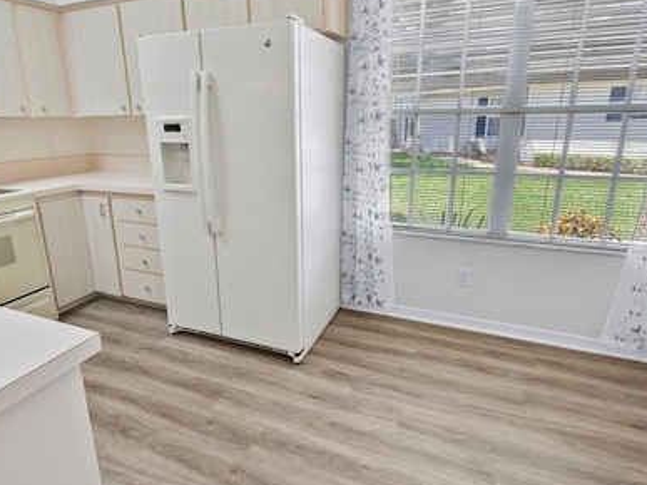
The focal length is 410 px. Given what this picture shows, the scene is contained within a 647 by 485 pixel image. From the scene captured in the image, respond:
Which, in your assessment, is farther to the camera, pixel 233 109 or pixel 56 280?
pixel 56 280

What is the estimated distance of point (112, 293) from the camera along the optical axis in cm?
303

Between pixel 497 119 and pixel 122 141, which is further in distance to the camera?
pixel 122 141

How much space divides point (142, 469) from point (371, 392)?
1.13 metres

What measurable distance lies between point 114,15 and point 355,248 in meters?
2.37

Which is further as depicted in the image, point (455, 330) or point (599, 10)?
point (455, 330)

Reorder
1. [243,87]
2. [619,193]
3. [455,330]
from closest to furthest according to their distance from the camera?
[243,87], [619,193], [455,330]

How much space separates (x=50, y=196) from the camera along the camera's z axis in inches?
103

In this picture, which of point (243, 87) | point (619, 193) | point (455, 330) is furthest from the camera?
point (455, 330)

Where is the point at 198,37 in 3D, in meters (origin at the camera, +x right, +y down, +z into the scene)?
(-0.66, -1.06, 2.02)

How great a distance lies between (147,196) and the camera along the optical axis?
8.66ft

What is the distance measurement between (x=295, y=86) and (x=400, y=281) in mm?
1601

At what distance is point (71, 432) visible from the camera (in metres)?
0.80

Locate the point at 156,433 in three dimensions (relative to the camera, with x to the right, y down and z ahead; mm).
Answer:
(-775, 872, 1864)

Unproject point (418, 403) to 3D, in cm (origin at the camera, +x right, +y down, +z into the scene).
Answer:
(47, 81, 213)

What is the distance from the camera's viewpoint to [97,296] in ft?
10.3

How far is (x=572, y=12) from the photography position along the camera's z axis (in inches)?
87.8

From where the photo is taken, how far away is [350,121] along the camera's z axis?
2697mm

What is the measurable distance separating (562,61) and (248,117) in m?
1.77

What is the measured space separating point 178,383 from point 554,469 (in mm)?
1790

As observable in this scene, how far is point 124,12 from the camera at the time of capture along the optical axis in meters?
2.69

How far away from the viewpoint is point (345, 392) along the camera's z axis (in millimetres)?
2198

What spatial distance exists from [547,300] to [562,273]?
7.6 inches
